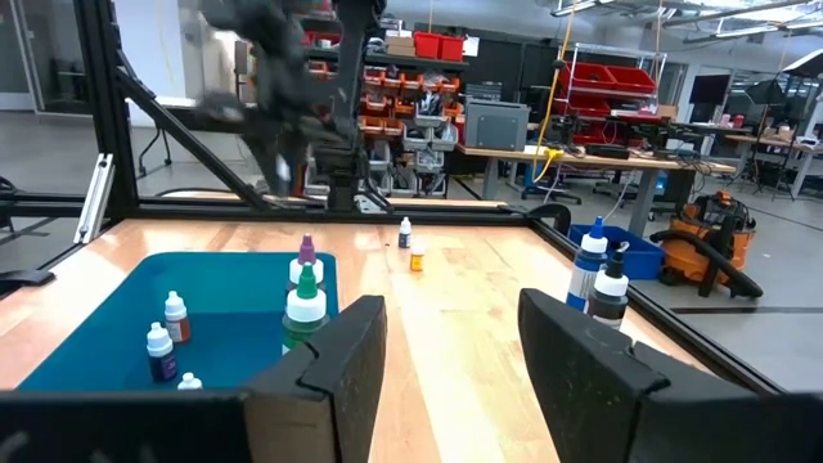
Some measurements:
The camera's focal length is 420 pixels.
(1) Is it true or false that the green cap near (x=306, y=284) lies on the side of the bottle near (x=161, y=351) opposite the left?
Solution: true
(2) Starting at the bottle near (x=161, y=351) in the picture, which horizontal direction leads toward the black cap near (x=615, y=263), right or left?
Solution: right
(3) If motion from the black cap near (x=615, y=263)'s position to the green cap near (x=306, y=284)'s position continued one more equal step, would it end up to the left or right of the green cap near (x=306, y=284)?
Solution: left
